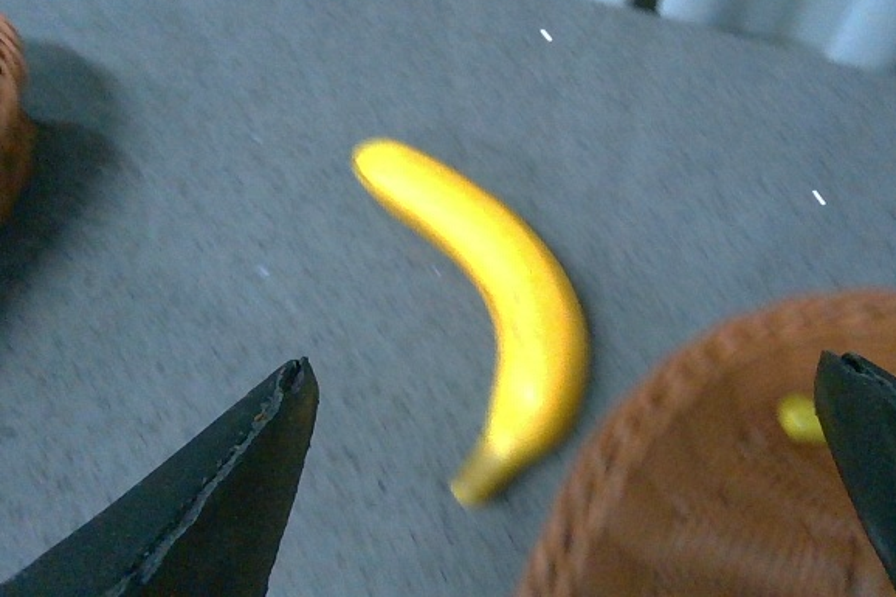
1. Sharing only one half of the picture, left or right, which half would mostly leave out the brown woven basket seen at (x=690, y=496)?
left
2. If the brown woven basket seen at (x=690, y=496) were pushed to the left in the image, would it end up nearer the photo's centre?
yes
